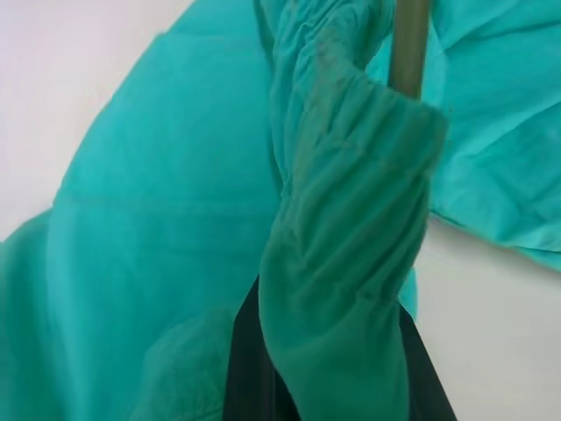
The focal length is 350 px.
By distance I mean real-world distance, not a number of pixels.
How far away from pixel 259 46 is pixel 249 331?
4.95 inches

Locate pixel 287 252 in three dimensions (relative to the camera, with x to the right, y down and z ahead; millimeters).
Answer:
(1, 7, 65)

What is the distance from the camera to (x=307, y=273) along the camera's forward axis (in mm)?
62

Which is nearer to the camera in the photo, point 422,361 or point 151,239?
point 422,361

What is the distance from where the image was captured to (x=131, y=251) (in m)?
0.143

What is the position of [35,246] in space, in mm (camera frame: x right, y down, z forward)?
(-103, 14, 143)

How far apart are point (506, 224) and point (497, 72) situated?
0.065m

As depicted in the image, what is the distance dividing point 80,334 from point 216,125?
102 mm

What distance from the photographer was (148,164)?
14.9cm

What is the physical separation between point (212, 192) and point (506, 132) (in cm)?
12.2

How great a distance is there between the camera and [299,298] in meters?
0.061

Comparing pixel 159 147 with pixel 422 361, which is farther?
pixel 159 147

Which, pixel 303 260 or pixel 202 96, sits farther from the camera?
pixel 202 96

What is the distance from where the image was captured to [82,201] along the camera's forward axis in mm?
146

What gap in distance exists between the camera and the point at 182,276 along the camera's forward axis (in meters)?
0.139

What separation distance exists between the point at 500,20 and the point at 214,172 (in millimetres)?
137

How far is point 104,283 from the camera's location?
0.458 ft

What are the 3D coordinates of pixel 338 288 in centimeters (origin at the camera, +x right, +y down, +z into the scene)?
(1.0, 1.4, 6.2)

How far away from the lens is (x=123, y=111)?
152mm

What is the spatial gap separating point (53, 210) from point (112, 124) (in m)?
0.045

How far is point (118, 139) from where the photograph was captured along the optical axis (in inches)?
5.90
